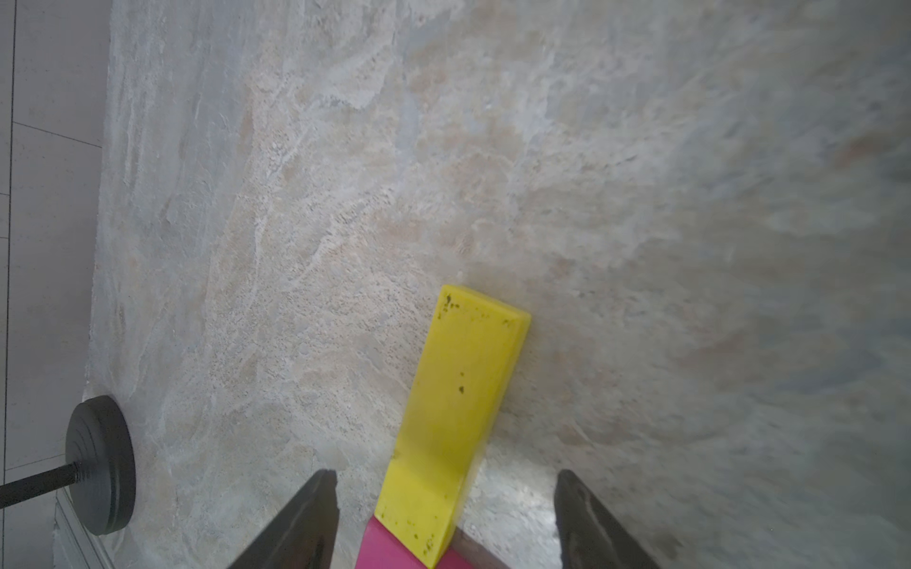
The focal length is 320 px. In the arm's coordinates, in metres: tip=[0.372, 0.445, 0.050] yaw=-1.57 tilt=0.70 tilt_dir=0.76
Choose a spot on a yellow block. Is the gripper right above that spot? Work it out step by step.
Yellow block: at (458, 394)
Where the gripper would land: (462, 466)
Offset right in the picture ≈ -0.002 m
Offset up in the picture ≈ 0.022 m
Picture right, in the arm's axes = (cos(yaw), sin(yaw)) = (cos(-1.57), sin(-1.57)) = (0.001, -1.000)
Picture up, in the arm's axes = (-sin(yaw), cos(yaw)) = (1.000, 0.001)
Move = offset right × picture right + offset up × picture up = -0.002 × (0.001, -1.000) + 0.022 × (1.000, 0.001) = (0.022, 0.002) m
New position = tip + move = (0.372, 0.445) + (0.022, 0.002) = (0.394, 0.447) m
Distance to move = √(0.022² + 0.002²) = 0.022 m
Lined up (within 0.02 m)? 0.022 ≥ 0.02, so no
